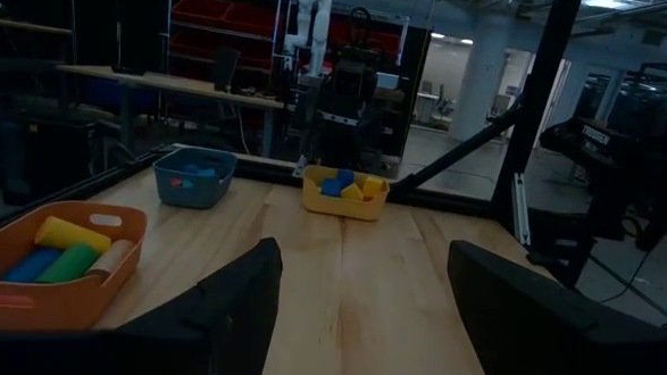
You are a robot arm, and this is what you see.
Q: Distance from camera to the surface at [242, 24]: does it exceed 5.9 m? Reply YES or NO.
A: NO
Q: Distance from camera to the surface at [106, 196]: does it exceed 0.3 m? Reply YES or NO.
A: YES
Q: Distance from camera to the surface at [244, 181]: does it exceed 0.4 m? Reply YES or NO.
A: YES
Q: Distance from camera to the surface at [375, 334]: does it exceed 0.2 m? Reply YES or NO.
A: YES
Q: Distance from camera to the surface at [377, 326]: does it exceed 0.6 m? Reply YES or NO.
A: NO
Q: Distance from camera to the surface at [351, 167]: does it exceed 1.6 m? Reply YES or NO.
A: NO
